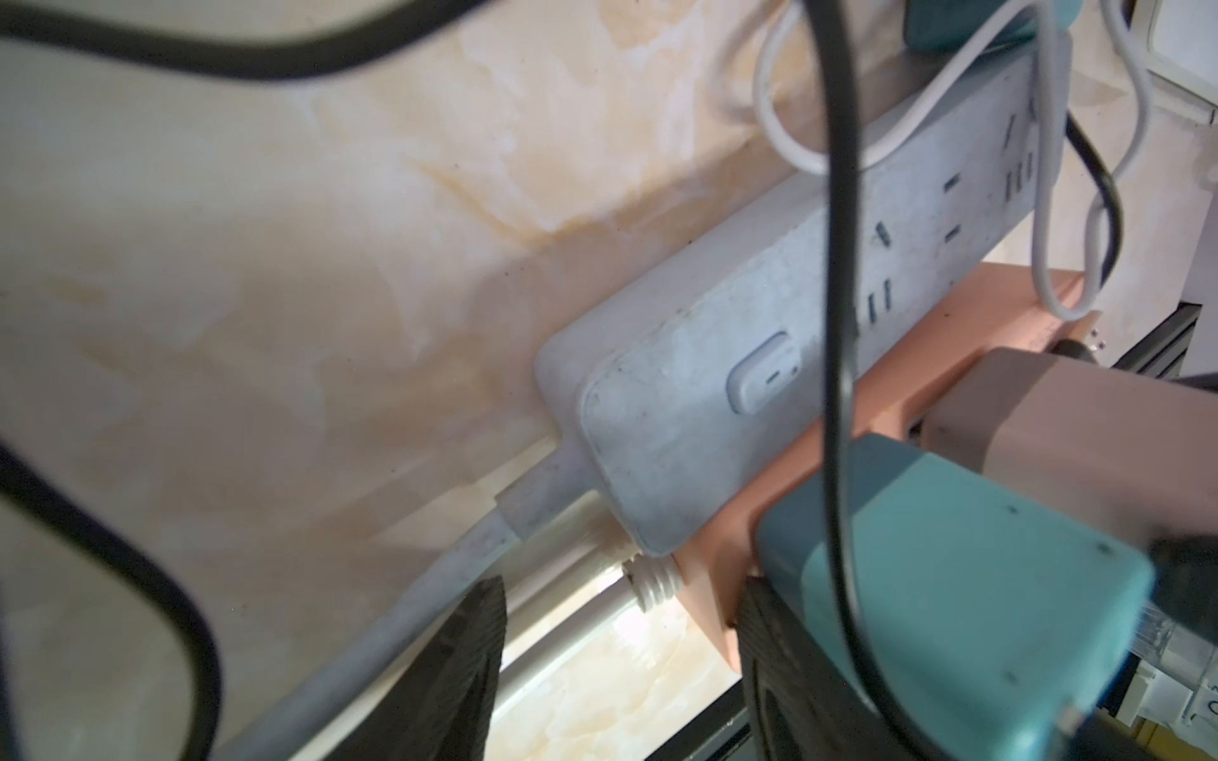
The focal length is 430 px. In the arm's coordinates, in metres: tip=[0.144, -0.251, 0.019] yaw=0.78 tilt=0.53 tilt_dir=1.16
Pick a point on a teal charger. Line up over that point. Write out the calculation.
Teal charger: at (956, 593)
Spot straight below the gripper: (604, 598)
Gap right in the image ≈ 0.037 m
Gap up in the image ≈ 0.024 m
Image right, in the arm's axes = (cos(yaw), sin(yaw)) = (cos(0.78), sin(0.78)) = (0.711, 0.703)
Image up, in the arm's axes = (-sin(yaw), cos(yaw)) = (-0.703, 0.711)
Move = gap right × image right + gap up × image up = 0.037 × (0.711, 0.703) + 0.024 × (-0.703, 0.711) = (0.009, 0.043) m
Goal = tip + move = (0.144, -0.251) + (0.009, 0.043) = (0.153, -0.208) m
Distance to move = √(0.009² + 0.043²) = 0.044 m
Lined up already (within 0.02 m)? 0.044 ≥ 0.02, so no
